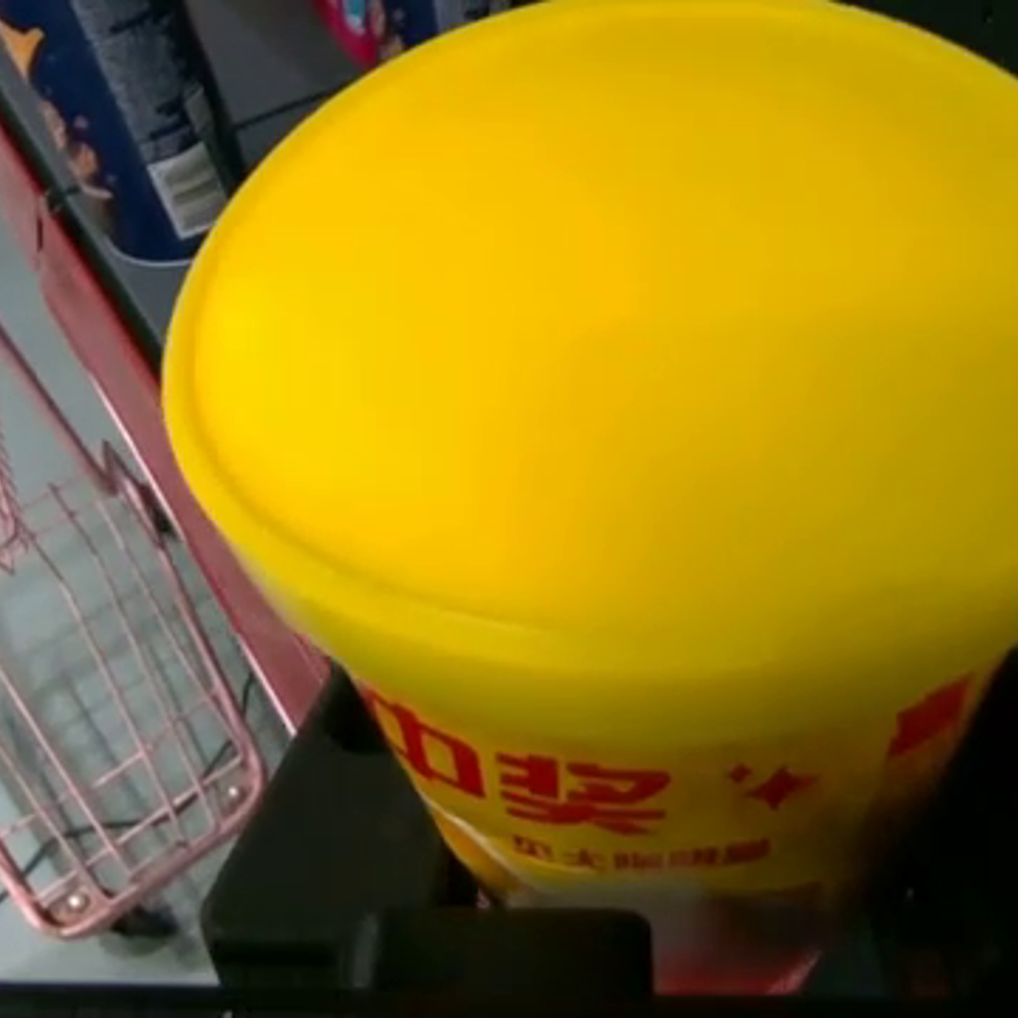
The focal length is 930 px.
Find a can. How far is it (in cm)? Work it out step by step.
Position in the image: (106, 55)
Endpoints: (58, 146), (205, 73)
Apparent size = √((205 − 58)² + (146 − 73)²) = 164 px
Real size ≈ 6.0 cm
Depth = focal length × real size ÷ apparent size = 930 × 6.0 ÷ 164 = 34.0 cm
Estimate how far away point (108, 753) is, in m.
1.191
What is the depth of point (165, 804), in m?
1.129
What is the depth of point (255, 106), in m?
0.446
